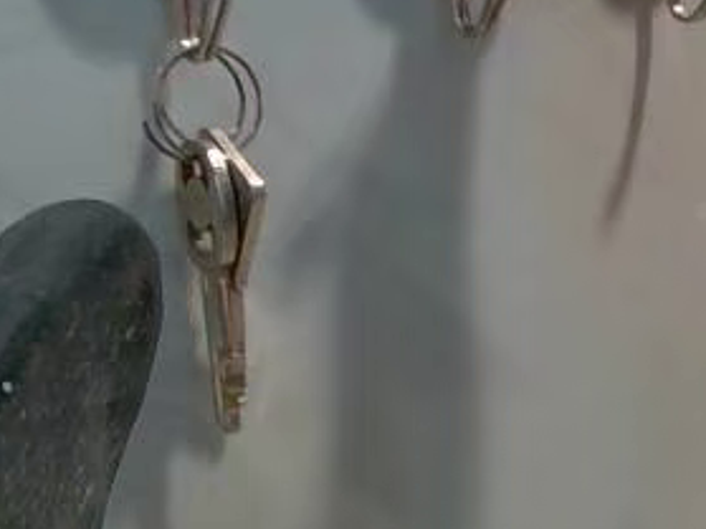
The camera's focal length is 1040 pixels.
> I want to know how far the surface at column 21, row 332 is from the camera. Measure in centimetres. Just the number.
7.3
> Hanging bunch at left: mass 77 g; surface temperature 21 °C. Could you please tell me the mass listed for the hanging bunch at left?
The listed mass is 77 g.
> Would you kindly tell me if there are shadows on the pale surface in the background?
Yes, there are shadows on the pale surface.
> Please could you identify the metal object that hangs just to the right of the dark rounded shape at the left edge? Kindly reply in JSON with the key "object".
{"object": "keys on a ring"}
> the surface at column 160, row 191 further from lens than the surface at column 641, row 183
No
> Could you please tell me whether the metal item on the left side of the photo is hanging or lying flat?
It is hanging down.
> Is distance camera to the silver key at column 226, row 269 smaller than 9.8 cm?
No
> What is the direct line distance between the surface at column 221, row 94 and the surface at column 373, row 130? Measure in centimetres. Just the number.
3.4
